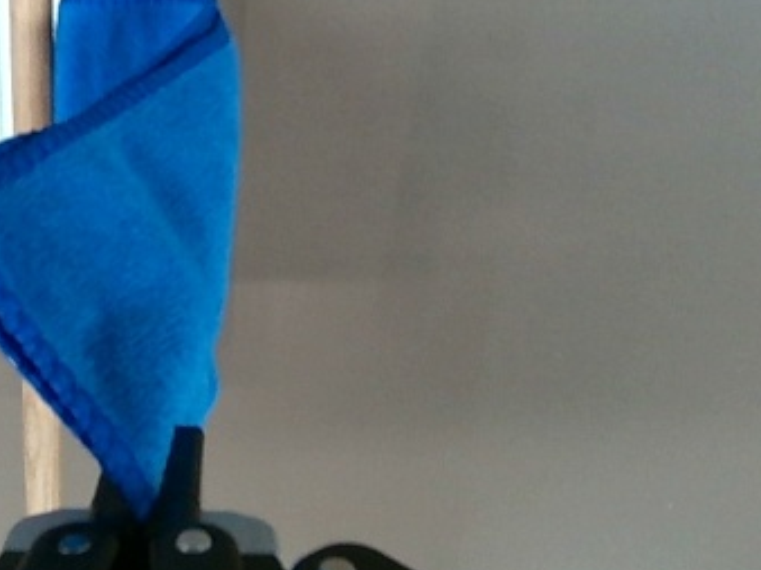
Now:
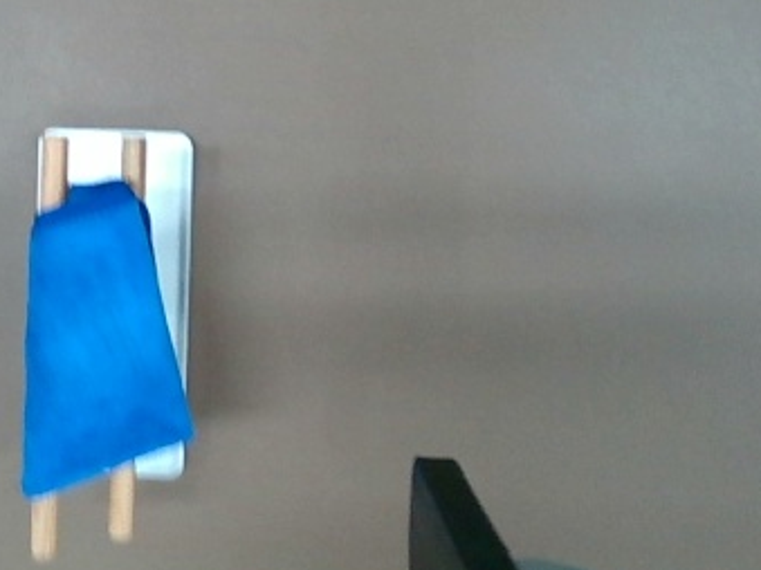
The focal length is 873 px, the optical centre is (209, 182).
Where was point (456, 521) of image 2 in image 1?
on the gripper
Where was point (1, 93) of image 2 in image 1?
out of view
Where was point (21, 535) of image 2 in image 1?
out of view
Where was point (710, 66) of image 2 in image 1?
out of view
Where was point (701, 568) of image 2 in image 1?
out of view
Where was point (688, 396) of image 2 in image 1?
out of view
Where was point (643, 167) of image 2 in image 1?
out of view
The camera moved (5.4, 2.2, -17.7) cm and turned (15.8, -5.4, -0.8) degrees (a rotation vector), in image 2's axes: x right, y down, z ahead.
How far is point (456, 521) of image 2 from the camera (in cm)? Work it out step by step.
In image 1: it moves with the camera, so can't triangulate
Estimated depth: about 12.5 cm
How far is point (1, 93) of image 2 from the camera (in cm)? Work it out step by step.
In image 1: out of view, so can't triangulate
Estimated depth: about 61.4 cm
